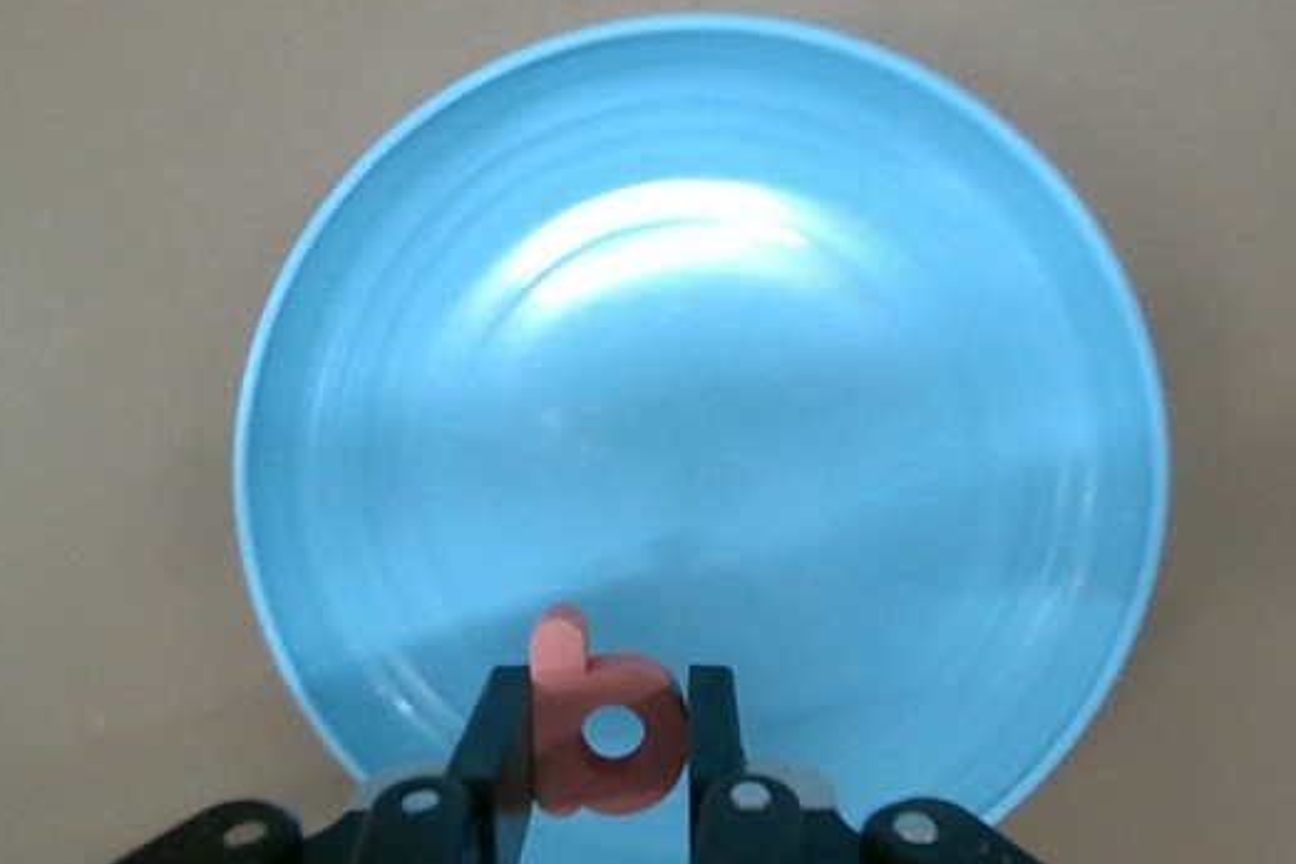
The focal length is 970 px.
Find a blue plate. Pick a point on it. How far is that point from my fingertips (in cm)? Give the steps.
Where the fingertips would meet: at (607, 722), depth ≈ 16.4 cm
Blue plate: at (862, 249), depth ≈ 21.6 cm
Ahead = object depth - fingertip depth = 21.6 - 16.4 = 5.2 cm
Right of the fingertips ≈ 5.4 cm
Down from the fingertips ≈ -8.7 cm
Total distance = √(ahead² + right² + down²) = √(5.2² + 5.4² + (-8.7)²) = 11.5 cm
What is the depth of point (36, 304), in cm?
22.5
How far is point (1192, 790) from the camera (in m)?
0.236
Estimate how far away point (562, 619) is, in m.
0.149
